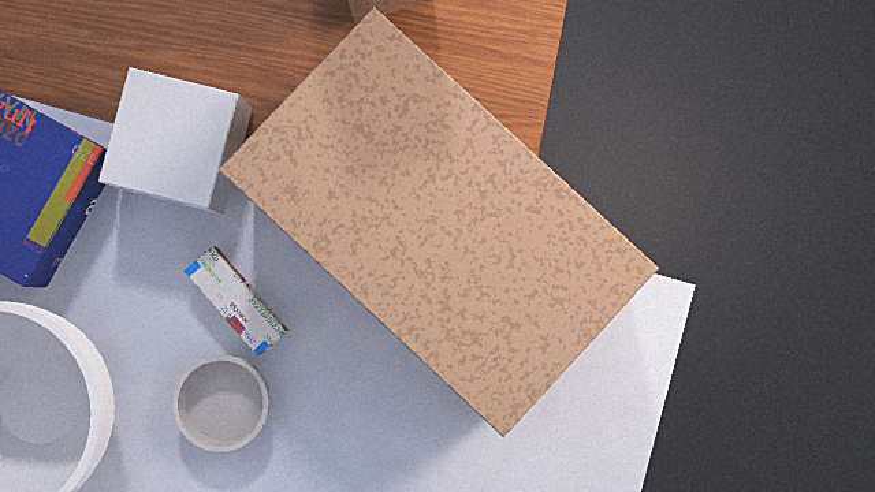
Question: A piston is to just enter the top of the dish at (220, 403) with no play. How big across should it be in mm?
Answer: 49

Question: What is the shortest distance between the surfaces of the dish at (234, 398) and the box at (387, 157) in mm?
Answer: 73

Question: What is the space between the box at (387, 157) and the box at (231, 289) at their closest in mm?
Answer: 39

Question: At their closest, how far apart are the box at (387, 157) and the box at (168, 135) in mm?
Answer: 13

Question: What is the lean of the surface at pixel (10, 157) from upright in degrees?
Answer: 90

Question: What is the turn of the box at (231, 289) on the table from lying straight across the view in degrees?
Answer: 49

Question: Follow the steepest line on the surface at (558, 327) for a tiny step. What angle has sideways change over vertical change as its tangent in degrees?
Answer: 90

